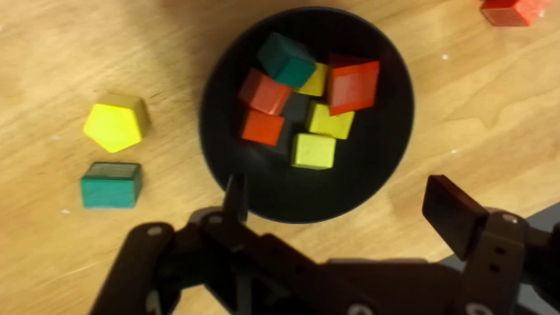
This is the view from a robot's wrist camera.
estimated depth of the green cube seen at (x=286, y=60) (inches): 9.7
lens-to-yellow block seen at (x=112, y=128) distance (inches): 9.8
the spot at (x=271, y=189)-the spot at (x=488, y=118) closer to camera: spot at (x=271, y=189)
